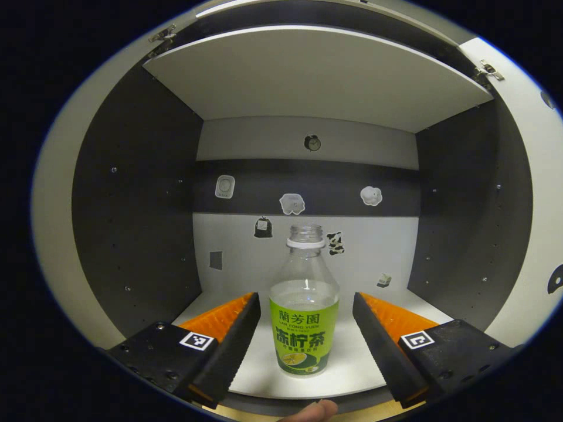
What depth does the camera see the point at column 414, row 122 at? Measure in cm. Format: JSON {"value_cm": 27.4}
What depth does the camera see the point at column 295, row 334 at? Measure in cm. Format: JSON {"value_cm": 12.0}
What depth does the camera see the point at column 412, row 227 at? Measure in cm. Format: JSON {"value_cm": 33.5}
What depth does the camera see the point at column 293, row 320 at? Measure in cm. Format: JSON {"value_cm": 11.9}
What depth does the camera see the point at column 279, row 321 at? Measure in cm. Format: JSON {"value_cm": 12.7}
What depth does the camera see the point at column 166, row 154 at? Measure in cm. Format: JSON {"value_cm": 24.4}
Depth to the point at column 206, row 103, please. Measure in cm. Format: JSON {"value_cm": 27.2}
Give an estimate of the distance between the point at column 412, row 227 and the point at column 295, row 334. Measure in cm. Format: JSON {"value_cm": 35.7}
